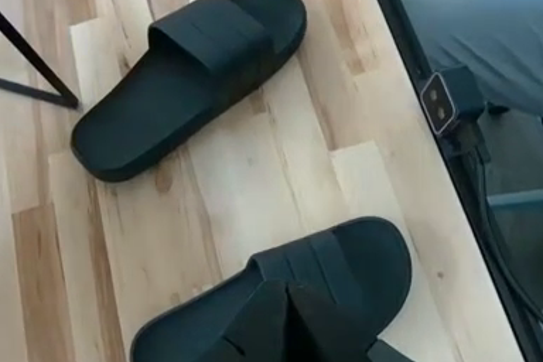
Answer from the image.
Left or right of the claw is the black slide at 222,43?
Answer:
left
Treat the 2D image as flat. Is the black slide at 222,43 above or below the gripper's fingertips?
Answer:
above
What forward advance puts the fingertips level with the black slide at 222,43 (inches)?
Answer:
roughly 13.1 inches
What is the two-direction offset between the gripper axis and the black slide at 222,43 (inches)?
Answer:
1.4 inches left, 2.6 inches up
